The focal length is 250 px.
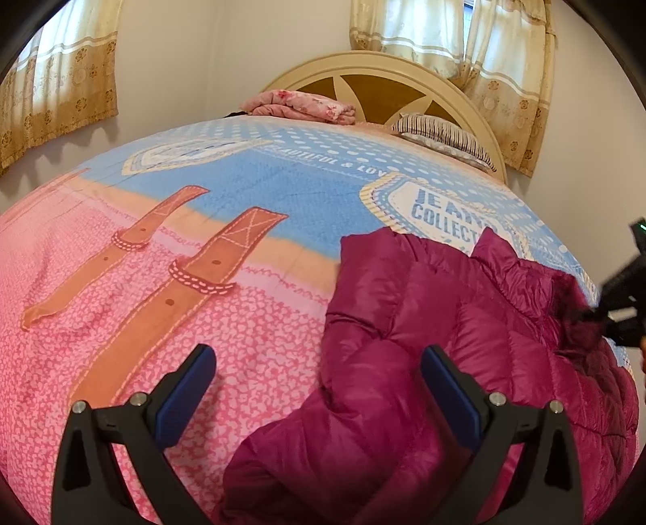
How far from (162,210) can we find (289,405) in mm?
253

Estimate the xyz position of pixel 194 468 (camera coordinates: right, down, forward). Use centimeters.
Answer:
(-5.5, 8.9, 7.8)

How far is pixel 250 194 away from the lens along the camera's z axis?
0.292m

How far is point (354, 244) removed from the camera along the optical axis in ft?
0.566

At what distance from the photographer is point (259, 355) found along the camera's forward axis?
13.4 centimetres

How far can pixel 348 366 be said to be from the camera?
104 millimetres

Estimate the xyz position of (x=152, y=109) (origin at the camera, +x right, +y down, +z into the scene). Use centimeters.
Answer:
(-114.5, -116.9, 116.2)

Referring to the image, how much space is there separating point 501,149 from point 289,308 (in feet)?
5.738

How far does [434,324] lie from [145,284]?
20.1 centimetres

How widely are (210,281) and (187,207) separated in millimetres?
133

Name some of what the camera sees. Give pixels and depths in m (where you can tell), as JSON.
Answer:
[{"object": "magenta quilted puffer jacket", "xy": [444, 343]}, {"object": "folded pink blanket", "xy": [303, 104], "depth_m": 0.967}, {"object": "striped pillow", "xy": [444, 133], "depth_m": 1.008}, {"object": "bedspread", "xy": [162, 282], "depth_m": 0.163}, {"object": "cream headboard", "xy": [384, 84], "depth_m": 1.150}]

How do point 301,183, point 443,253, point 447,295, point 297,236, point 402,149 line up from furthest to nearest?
1. point 402,149
2. point 301,183
3. point 297,236
4. point 443,253
5. point 447,295

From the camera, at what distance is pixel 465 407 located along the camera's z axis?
6.3cm

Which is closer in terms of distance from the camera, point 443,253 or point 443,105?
point 443,253

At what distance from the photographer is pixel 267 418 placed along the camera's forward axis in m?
0.107

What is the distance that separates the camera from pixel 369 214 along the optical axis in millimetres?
295

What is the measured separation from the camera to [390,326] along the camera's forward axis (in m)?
0.125

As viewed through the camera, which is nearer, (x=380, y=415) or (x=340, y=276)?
(x=380, y=415)
